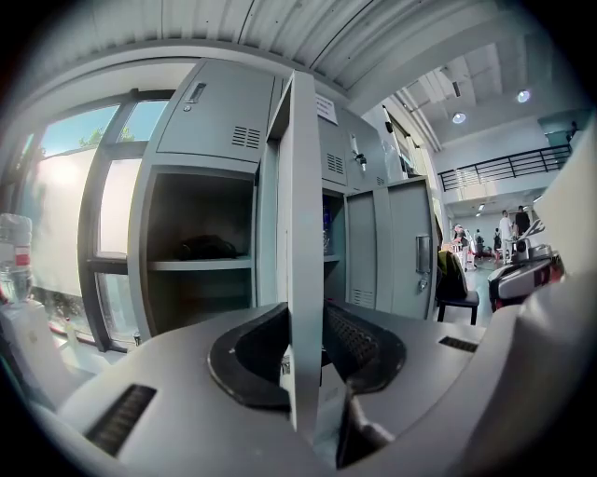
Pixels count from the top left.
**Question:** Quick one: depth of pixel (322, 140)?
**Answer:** 16.6 inches.

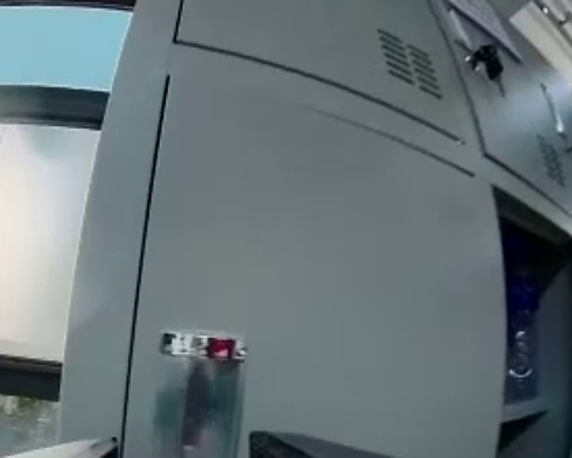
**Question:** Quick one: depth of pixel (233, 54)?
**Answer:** 7.9 inches.

